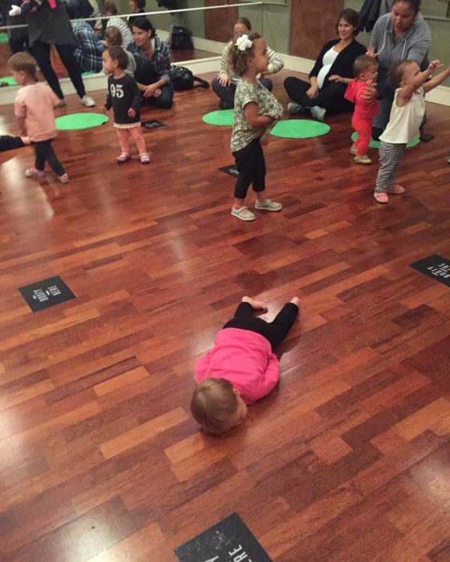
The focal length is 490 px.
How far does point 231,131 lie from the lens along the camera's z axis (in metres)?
4.65

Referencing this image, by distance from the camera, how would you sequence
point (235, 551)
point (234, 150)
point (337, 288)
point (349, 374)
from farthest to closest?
point (234, 150), point (337, 288), point (349, 374), point (235, 551)

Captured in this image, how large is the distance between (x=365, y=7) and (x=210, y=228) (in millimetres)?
2988

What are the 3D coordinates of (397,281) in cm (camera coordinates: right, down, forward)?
(86, 0, 245)

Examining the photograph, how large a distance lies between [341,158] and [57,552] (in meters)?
3.41

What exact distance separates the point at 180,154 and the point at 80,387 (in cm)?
270

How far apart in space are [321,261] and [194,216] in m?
0.92

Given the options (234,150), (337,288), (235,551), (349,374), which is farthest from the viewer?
(234,150)

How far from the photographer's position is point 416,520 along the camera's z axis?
4.62 feet

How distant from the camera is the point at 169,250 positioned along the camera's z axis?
2775 mm

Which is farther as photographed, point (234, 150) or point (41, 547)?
point (234, 150)

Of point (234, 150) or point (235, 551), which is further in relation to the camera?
point (234, 150)

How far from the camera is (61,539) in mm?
1399

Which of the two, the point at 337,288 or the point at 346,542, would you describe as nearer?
the point at 346,542

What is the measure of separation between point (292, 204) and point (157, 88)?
2.80m

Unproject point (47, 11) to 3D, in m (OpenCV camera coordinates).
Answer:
(-1.73, -2.62, 4.78)

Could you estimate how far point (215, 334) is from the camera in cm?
214

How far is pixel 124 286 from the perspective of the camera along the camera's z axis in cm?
248

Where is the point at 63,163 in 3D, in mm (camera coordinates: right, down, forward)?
(-1321, -965, 4027)

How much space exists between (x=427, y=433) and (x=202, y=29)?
7.25 meters

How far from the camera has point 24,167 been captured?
13.0 feet

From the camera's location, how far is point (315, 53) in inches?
245

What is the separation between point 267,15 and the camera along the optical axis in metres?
6.77
